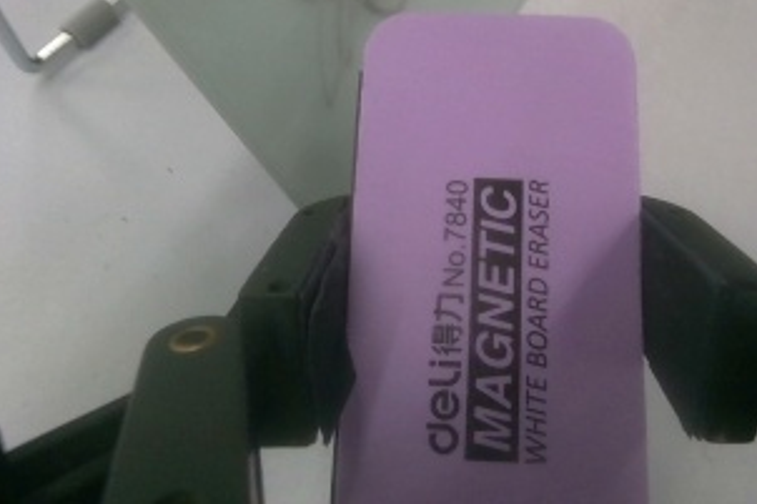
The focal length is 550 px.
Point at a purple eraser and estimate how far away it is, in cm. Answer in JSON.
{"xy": [492, 417], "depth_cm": 7.7}
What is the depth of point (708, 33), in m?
0.222
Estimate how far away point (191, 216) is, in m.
0.172
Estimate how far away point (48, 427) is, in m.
0.140
